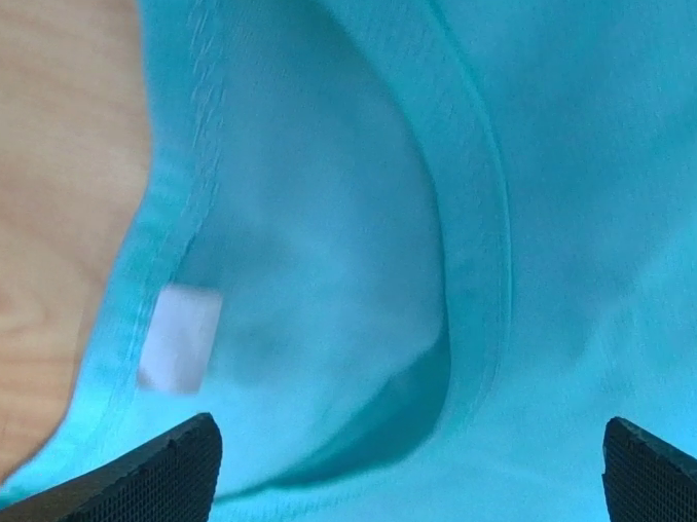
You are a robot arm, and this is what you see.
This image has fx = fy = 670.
The small white label width, in inches?

0.6

